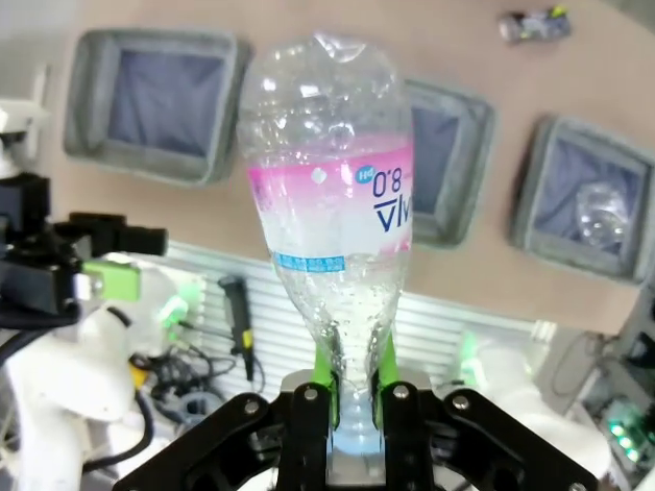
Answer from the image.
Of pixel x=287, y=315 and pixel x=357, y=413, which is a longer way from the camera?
Pixel x=287, y=315
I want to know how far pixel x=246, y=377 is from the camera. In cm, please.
83.4 cm
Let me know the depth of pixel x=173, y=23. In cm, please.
51.8 cm
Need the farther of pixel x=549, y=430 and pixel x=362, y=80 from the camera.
Pixel x=549, y=430
